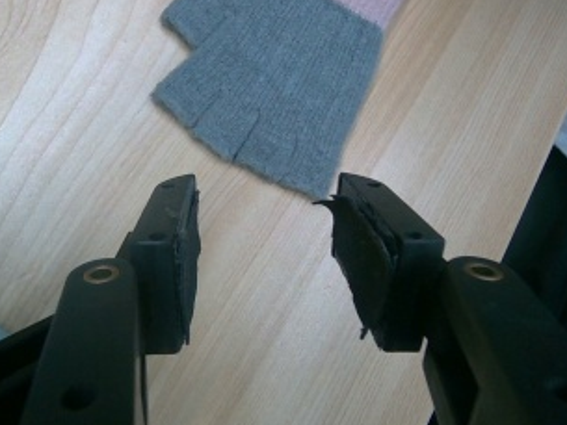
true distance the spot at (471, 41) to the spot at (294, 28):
0.108 metres.
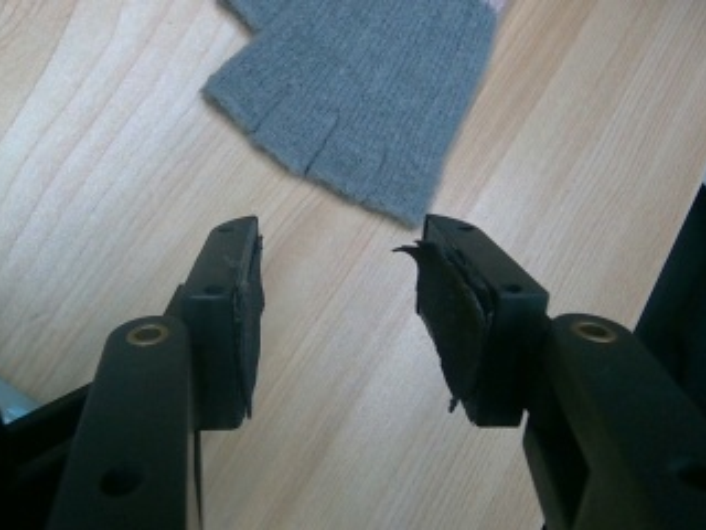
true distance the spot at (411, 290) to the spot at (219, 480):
0.095 metres.
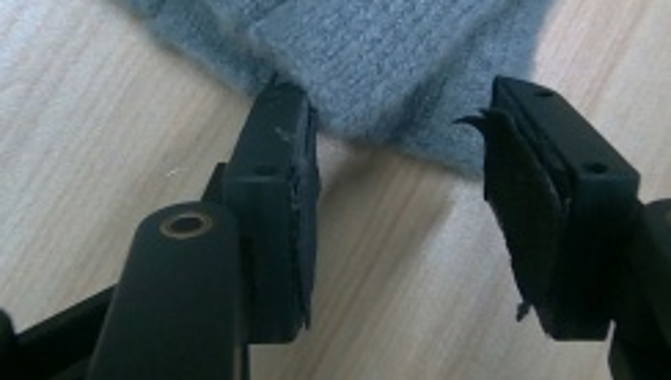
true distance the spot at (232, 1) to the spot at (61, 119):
0.038 metres.
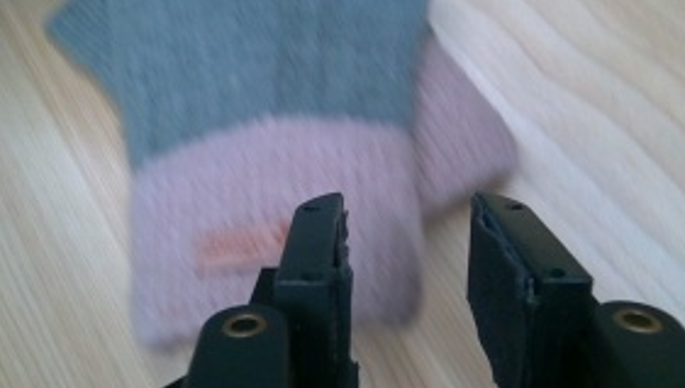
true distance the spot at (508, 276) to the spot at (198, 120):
0.119 metres.
